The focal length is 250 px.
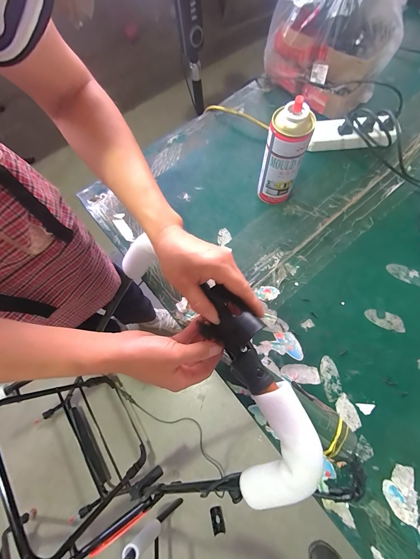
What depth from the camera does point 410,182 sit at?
0.494 m

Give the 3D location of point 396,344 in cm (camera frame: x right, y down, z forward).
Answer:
(30.0, 10.5, 40.0)

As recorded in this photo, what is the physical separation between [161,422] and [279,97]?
3.761 feet

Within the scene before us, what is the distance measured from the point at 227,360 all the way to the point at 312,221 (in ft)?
1.014

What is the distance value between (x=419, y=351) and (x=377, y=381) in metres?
0.086

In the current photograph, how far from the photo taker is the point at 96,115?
0.284m

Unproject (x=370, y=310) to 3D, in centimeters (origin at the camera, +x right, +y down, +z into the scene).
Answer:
(27.2, 5.3, 42.1)

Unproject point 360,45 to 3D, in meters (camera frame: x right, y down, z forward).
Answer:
(0.277, -0.432, 0.459)

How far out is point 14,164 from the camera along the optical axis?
0.432m

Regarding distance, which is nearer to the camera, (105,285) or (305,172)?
(305,172)

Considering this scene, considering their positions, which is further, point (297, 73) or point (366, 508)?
point (297, 73)

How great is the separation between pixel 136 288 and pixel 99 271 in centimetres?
25.0

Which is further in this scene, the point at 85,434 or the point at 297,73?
the point at 85,434

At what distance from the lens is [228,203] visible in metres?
0.499

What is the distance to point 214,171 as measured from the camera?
0.521 metres

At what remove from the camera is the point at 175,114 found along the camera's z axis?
1823 millimetres

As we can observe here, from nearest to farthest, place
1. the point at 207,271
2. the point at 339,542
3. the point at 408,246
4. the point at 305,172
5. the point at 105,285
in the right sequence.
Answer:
the point at 207,271
the point at 408,246
the point at 305,172
the point at 105,285
the point at 339,542

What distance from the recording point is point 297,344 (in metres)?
0.409

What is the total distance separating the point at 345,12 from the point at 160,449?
1315mm

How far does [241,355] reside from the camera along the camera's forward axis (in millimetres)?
306

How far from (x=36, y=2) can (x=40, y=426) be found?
1.406 m

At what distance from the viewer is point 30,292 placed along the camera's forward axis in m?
0.540

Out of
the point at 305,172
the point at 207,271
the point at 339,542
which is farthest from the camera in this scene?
the point at 339,542
